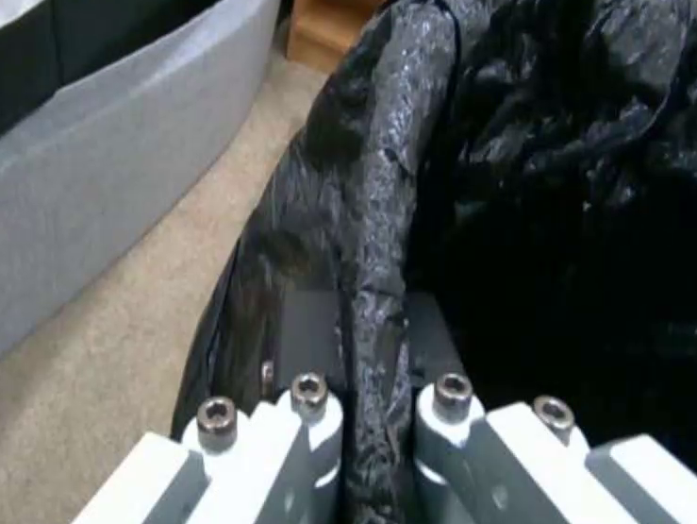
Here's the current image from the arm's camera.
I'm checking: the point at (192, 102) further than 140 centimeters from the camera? No
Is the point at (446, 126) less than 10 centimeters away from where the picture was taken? No
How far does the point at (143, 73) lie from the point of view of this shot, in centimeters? 54
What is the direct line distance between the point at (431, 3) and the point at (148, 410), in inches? 18
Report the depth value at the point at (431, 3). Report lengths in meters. 0.13
